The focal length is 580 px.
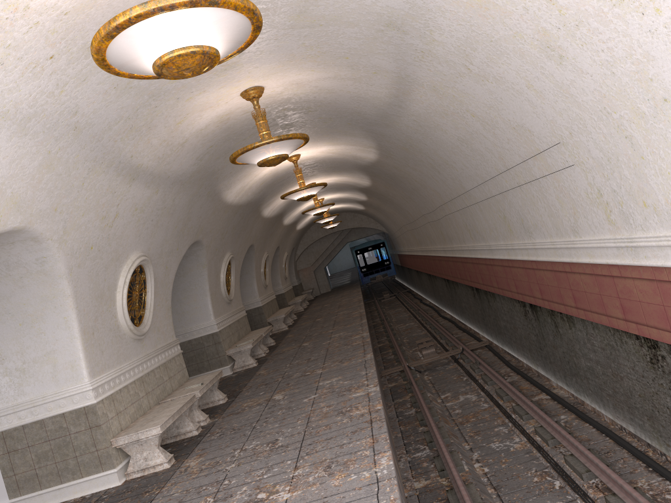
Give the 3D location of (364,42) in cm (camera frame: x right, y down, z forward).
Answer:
(28, -206, 575)

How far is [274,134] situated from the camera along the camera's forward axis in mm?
9584

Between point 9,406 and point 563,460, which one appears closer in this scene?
point 563,460

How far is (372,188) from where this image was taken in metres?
17.7

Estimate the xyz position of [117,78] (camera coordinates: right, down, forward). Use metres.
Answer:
(-1.91, -1.52, 5.09)

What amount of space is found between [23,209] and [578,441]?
20.5 ft

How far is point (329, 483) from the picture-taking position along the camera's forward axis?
15.7 ft

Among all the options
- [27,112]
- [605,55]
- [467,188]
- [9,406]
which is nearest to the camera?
[605,55]

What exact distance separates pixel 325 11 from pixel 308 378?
609 cm

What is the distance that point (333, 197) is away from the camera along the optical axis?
72.6ft

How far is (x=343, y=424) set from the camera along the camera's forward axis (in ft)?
20.8

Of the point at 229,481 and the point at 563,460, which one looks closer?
the point at 229,481

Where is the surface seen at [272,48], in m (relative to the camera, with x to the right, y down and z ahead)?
(-0.64, -2.06, 5.89)

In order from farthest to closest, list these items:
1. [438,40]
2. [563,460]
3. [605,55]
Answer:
[563,460], [438,40], [605,55]

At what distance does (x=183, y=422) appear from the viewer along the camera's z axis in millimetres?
7996

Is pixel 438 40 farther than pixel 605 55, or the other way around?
pixel 438 40

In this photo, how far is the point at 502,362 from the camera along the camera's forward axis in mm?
10894

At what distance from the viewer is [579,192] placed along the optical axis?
17.9 ft

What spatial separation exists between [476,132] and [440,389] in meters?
5.57

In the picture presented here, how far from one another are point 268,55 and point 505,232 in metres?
4.44

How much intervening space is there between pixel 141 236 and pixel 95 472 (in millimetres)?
3157

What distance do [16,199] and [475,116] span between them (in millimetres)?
4670

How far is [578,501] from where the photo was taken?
18.2ft
